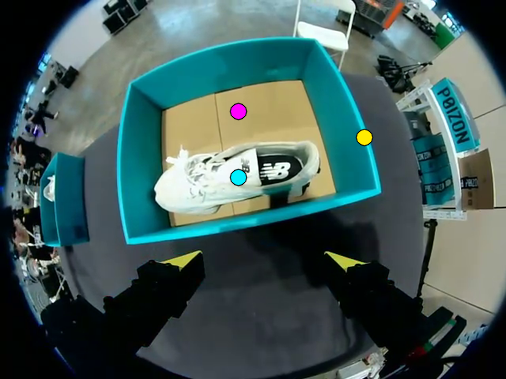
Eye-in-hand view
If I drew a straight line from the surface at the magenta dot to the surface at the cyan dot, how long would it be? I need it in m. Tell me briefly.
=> Roughly 0.19 m.
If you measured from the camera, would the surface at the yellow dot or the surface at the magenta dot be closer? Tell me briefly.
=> That's the surface at the yellow dot.
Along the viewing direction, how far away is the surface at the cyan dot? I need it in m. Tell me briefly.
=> It's roughly 0.22 m from the lens.
